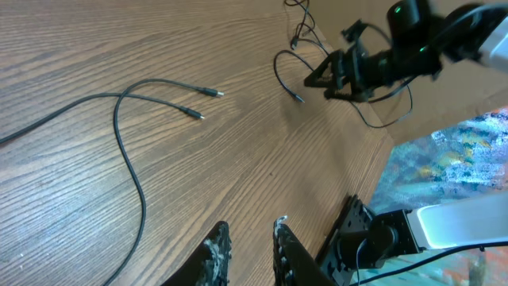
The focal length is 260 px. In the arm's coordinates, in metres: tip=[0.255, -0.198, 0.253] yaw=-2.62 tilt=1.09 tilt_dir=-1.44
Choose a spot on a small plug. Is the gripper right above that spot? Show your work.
Small plug: pixel (207, 91)
Where the gripper would land: (113, 267)
Error right in the image ≈ 0.082 m
Error up in the image ≈ 0.283 m
Image right, in the arm's axes = (cos(yaw), sin(yaw)) = (cos(-2.62), sin(-2.62)) = (-0.867, -0.498)
Image up, in the arm's axes = (-sin(yaw), cos(yaw)) = (0.498, -0.867)
Move = error right × image right + error up × image up = 0.082 × (-0.867, -0.498) + 0.283 × (0.498, -0.867) = (0.070, -0.286) m
New position = tip + move = (0.255, -0.198) + (0.070, -0.286) = (0.325, -0.484) m
Distance to move = √(0.070² + (-0.286)²) = 0.294 m
Lined up (within 0.02 m)? 0.294 ≥ 0.02, so no
